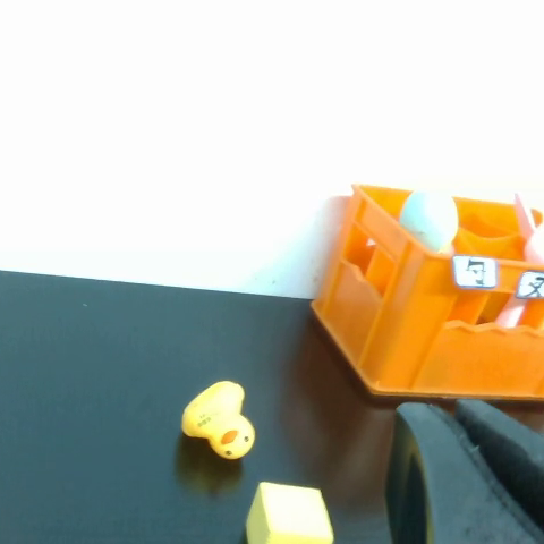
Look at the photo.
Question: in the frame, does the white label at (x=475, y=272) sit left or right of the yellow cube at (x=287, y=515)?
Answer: right

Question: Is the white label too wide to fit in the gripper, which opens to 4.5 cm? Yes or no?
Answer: No

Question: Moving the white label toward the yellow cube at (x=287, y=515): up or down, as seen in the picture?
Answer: down

